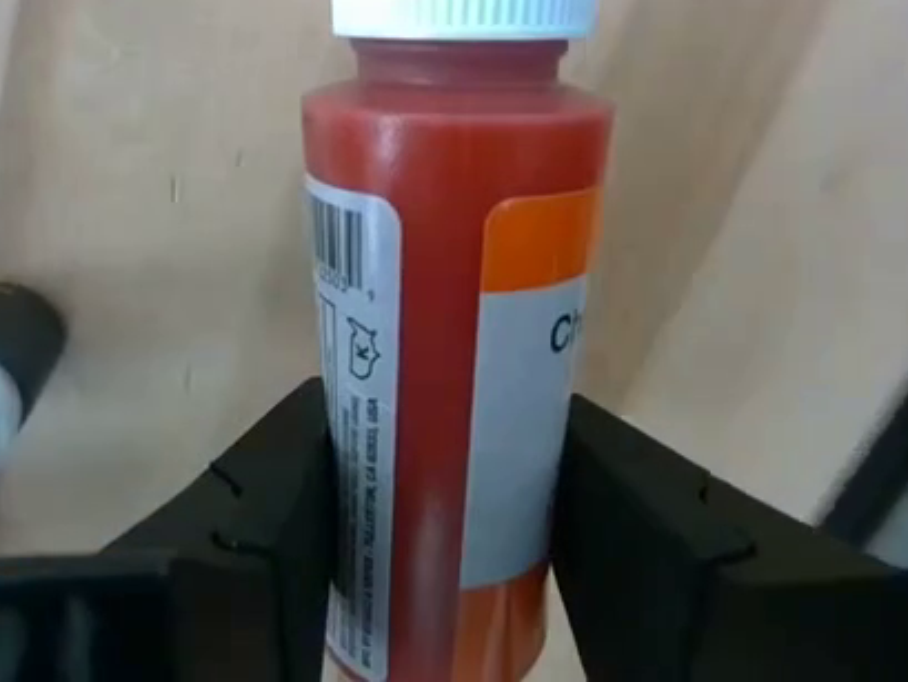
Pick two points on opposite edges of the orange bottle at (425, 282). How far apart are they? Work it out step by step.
Real span: about 2.9 cm
Edges: (316, 282), (587, 282)
Span in the image = 587 - 316 = 271 px
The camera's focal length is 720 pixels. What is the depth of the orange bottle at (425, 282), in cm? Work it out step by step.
Distance = focal length * real span / span in the image = 720 * 2.9 / 271 = 7.7 cm
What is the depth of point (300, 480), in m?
0.072
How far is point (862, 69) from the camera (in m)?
0.128
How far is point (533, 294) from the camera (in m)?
0.074
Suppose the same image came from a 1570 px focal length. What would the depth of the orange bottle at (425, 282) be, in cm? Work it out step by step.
Distance = focal length * real span / span in the image = 1570 * 2.9 / 271 = 16.8 cm
